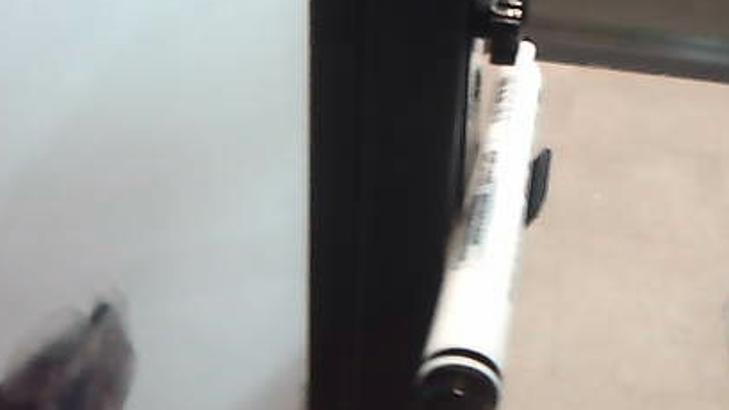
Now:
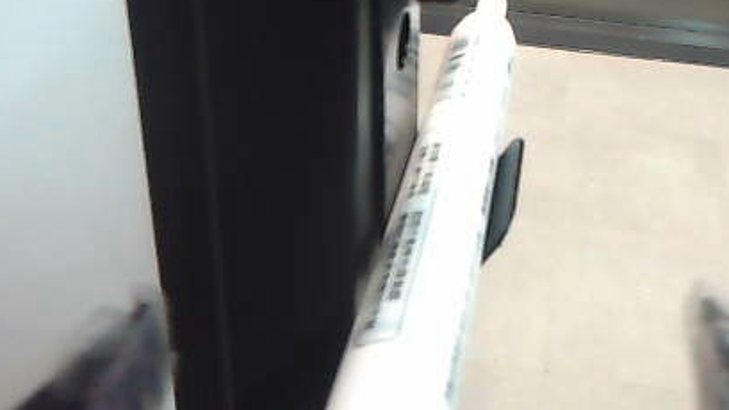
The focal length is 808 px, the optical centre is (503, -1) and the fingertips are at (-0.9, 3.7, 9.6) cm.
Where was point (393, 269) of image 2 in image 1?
[472, 227]
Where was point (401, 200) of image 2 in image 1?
[472, 186]
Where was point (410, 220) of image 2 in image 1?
[481, 199]
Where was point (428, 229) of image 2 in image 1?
[493, 206]
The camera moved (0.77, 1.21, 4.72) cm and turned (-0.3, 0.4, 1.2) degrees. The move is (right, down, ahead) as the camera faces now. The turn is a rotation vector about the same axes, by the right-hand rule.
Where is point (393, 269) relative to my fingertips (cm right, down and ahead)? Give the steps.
In image 1: (472, 227)
Lens distortion: small
Without the rotation = (472, 227) rotated by (0.3, -0.4, -1.2) degrees = (471, 223)
Disparity in x = 471 - 393 = 78 px
Pixels from centre = 471 - 503 = -32 px
Depth = (focal length * move right - pixels from centre * move ahead) / disparity = (808 * 0.77 - (-32) * 4.72) / 78 = (622.16 - (-151.04)) / 78 = 773.2 / 78 = 9.9 cm
Right of the camera = (x - centre x) * depth / focal length = (393 - 503) * 9.9 / 808 = -1.3 cm
Down from the camera = (y - centre y) * depth / focal length = (269 - (-1)) * 9.9 / 808 = 3.3 cm
From the fingertips = (right, down, depth) - fingertips = (-1.3, 3.3, 9.9) - (-0.9, 3.7, 9.6) = (-0.4, -0.4, 0.3) cm
Is that point where the fingertips would close? yes
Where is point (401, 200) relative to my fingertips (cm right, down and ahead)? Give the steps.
In image 1: (472, 186)
Lens distortion: small
Without the rotation = (472, 186) rotated by (0.3, -0.4, -1.2) degrees = (470, 182)
Disparity in x = 470 - 401 = 69 px
Pixels from centre = 470 - 503 = -33 px
Depth = (focal length * move right - pixels from centre * move ahead) / disparity = (808 * 0.77 - (-33) * 4.72) / 69 = (622.16 - (-155.76)) / 69 = 777.92 / 69 = 11.3 cm
Right of the camera = (x - centre x) * depth / focal length = (401 - 503) * 11.3 / 808 = -1.4 cm
Down from the camera = (y - centre y) * depth / focal length = (200 - (-1)) * 11.3 / 808 = 2.8 cm
From the fingertips = (right, down, depth) - fingertips = (-1.4, 2.8, 11.3) - (-0.9, 3.7, 9.6) = (-0.5, -0.9, 1.7) cm
Is that point where the fingertips would close? no
